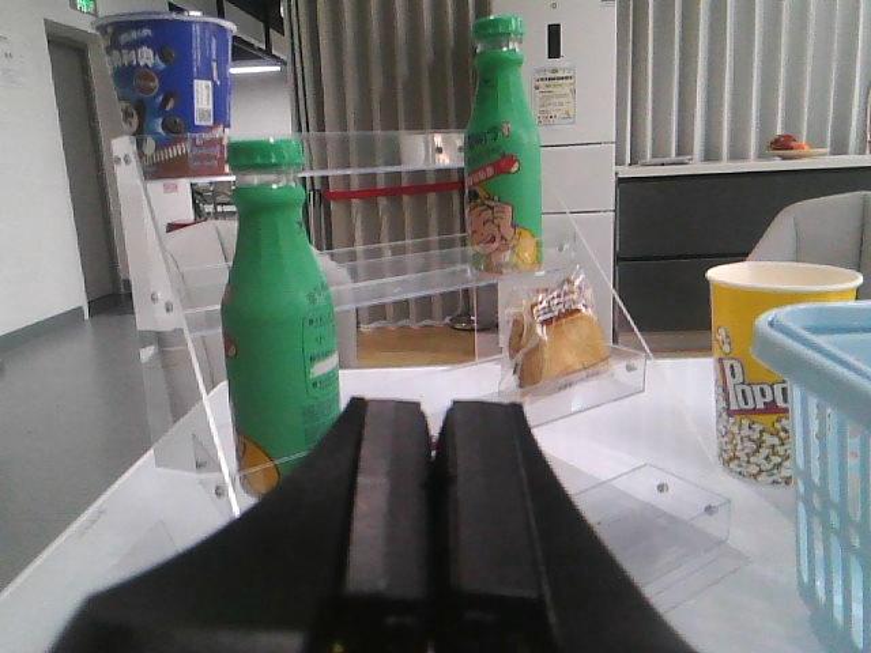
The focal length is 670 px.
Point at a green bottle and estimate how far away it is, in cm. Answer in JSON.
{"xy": [276, 306], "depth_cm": 36.8}
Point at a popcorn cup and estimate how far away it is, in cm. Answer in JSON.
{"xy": [754, 441], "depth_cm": 57.4}
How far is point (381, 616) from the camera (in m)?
0.07
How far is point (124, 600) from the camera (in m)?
0.06
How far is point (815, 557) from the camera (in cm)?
39.1
